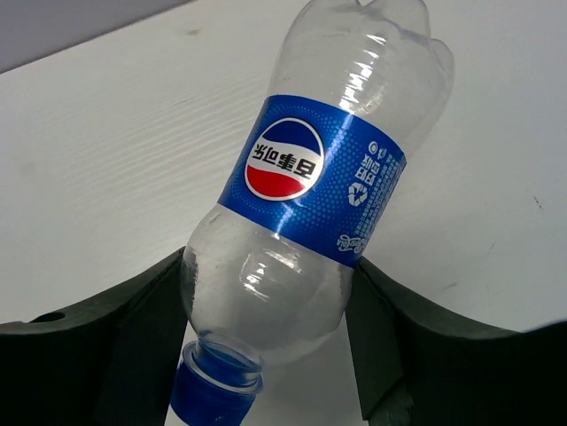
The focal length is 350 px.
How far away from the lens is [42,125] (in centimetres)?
20.8

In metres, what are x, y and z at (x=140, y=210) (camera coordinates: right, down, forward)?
(-0.083, -0.004, 0.200)

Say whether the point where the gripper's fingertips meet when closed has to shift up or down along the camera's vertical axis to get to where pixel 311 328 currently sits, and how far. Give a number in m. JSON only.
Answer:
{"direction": "down", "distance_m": 0.018}

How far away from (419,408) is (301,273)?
0.049 meters

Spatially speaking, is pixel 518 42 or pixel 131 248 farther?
pixel 518 42

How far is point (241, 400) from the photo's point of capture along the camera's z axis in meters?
0.108

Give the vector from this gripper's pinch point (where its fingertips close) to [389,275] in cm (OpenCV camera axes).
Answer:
(6.6, 1.6, 4.6)

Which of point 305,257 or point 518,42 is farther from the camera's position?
point 518,42

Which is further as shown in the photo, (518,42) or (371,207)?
(518,42)

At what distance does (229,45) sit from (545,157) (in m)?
0.206

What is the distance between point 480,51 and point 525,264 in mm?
135

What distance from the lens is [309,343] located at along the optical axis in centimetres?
11.2

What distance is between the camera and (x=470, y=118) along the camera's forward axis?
21.1cm

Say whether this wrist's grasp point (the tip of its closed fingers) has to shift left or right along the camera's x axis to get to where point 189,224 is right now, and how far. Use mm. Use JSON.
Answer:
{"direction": "left", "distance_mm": 48}

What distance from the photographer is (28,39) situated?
0.200 metres

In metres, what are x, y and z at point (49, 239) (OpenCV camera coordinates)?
(-0.135, 0.012, 0.197)

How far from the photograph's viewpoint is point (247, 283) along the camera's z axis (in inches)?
4.13

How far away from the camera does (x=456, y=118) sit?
0.692 ft

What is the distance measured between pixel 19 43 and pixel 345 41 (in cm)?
19.7

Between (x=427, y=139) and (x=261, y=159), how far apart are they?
0.440 feet

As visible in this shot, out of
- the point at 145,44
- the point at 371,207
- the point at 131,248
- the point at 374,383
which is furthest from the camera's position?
the point at 145,44

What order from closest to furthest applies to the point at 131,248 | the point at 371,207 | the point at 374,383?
the point at 374,383
the point at 371,207
the point at 131,248

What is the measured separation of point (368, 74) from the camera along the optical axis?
116mm

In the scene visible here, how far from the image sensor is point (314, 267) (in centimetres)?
10.9

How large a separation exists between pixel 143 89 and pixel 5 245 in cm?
12.1

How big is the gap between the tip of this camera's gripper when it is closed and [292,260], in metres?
0.043

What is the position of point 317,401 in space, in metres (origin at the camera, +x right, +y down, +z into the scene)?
(0.018, 0.098, 0.184)
